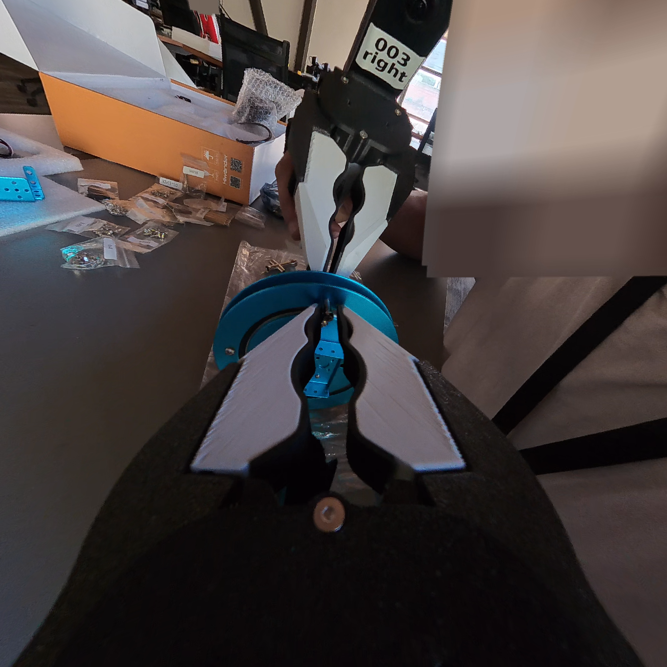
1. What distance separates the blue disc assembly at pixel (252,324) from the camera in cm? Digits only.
16.3
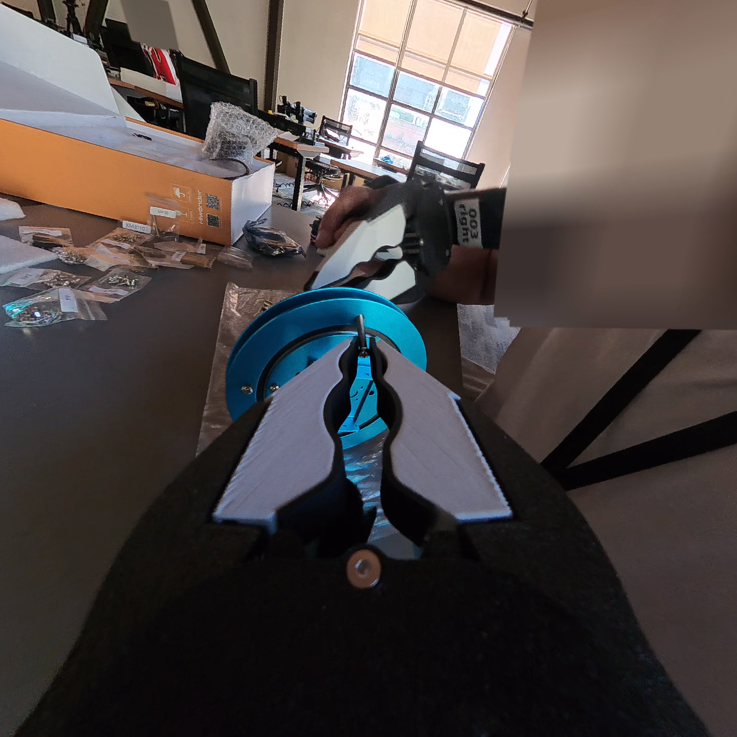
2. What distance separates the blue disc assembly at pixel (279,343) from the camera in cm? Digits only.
15.3
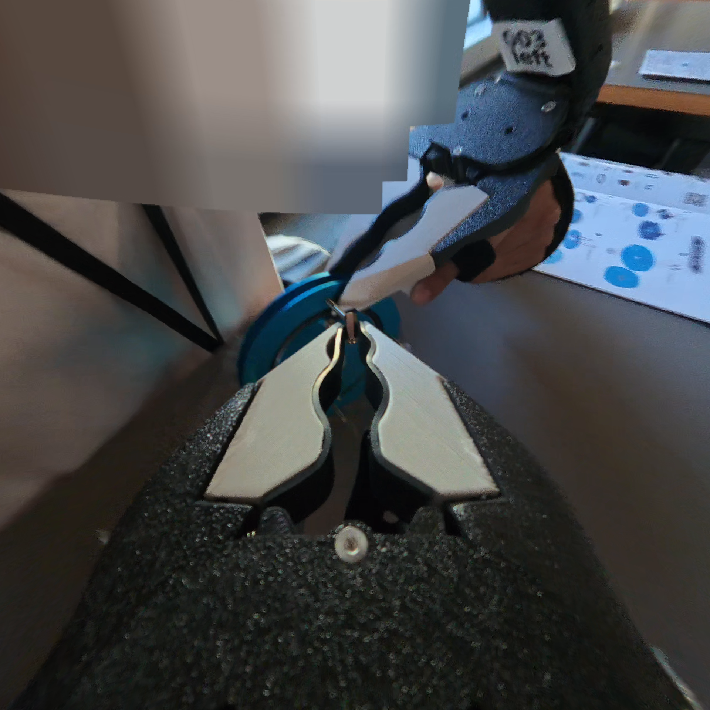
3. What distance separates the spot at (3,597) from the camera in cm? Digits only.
18.8
